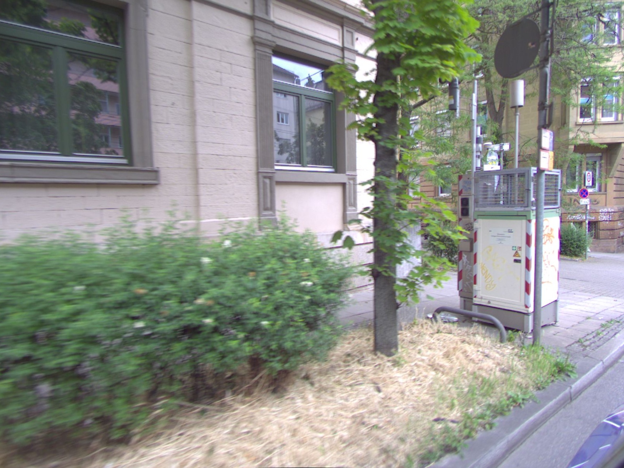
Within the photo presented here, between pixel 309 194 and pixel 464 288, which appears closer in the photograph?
pixel 464 288

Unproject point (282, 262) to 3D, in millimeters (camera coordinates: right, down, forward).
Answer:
(-458, 423, 6012)

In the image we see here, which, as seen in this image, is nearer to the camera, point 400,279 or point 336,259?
point 336,259

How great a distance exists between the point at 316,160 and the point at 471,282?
3.49 metres

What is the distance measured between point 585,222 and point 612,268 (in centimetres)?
812

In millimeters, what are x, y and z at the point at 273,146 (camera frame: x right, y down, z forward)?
(-583, -1289, 5883)

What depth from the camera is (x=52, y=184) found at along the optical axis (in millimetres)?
4043

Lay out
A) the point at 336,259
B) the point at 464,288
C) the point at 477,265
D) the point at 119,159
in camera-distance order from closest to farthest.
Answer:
1. the point at 336,259
2. the point at 119,159
3. the point at 477,265
4. the point at 464,288

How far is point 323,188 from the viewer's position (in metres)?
6.67

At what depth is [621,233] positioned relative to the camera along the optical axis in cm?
2006

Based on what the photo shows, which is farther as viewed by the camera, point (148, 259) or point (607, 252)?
point (607, 252)

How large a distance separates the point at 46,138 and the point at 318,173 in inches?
156

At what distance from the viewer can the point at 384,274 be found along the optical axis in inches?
174

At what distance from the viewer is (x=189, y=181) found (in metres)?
5.15

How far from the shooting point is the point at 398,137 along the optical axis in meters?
3.31

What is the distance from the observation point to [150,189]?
4.83m

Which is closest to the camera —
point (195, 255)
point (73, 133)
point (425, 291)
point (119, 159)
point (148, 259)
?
point (148, 259)

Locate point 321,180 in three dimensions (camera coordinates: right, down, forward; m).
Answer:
(0.17, -0.86, 6.53)

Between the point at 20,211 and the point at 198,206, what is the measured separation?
6.42 feet

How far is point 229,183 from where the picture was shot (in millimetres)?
5466

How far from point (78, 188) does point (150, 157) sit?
872mm

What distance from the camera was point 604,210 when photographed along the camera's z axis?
19750 millimetres

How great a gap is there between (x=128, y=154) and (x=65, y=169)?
2.59 ft
